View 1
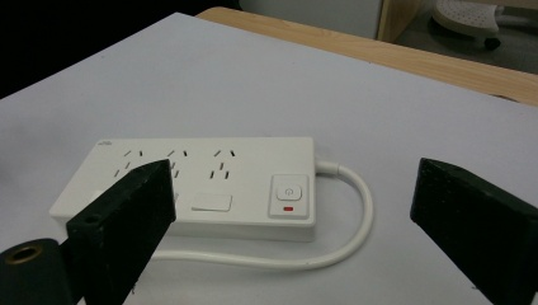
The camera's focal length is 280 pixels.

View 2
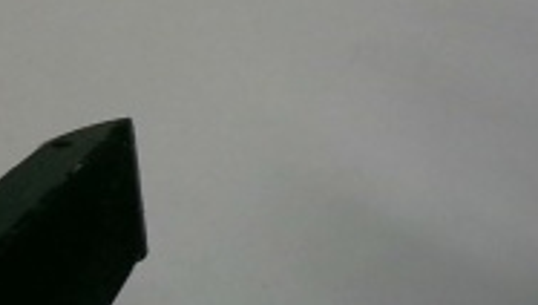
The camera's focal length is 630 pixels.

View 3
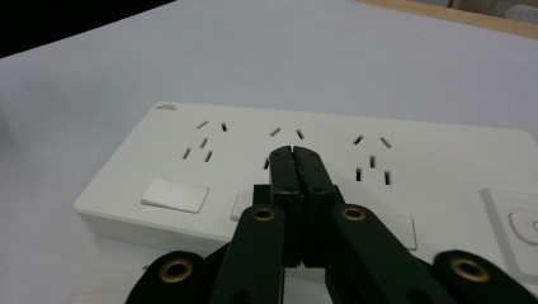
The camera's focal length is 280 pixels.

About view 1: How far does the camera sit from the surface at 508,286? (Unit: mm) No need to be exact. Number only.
66
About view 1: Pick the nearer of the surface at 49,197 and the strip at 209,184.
strip at 209,184
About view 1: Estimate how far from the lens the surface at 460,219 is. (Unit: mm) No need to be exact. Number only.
78
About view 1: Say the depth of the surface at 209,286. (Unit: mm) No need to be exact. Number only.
191
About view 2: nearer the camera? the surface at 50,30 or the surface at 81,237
surface at 81,237
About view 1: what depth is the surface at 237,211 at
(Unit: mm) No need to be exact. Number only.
200
